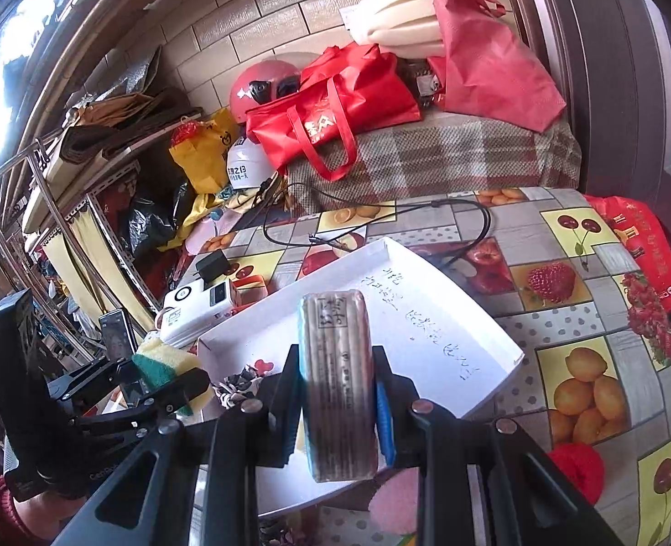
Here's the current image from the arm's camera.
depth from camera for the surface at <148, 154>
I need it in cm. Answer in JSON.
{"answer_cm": 94.1}

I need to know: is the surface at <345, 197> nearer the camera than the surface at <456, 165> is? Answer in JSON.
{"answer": false}

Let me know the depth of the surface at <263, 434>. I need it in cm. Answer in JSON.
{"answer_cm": 7.3}

